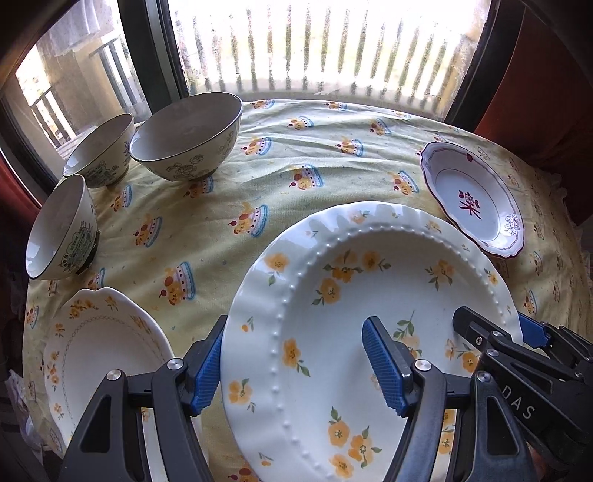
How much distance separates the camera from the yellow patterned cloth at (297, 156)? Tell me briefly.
About 24.7cm.
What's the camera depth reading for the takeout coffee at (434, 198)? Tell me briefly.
No takeout coffee in view, so I can't say.
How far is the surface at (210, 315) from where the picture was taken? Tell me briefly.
The depth is 17.1cm.
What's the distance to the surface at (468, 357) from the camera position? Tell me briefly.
Its depth is about 11.9cm.
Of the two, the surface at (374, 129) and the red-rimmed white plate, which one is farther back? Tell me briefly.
The surface at (374, 129) is deeper.
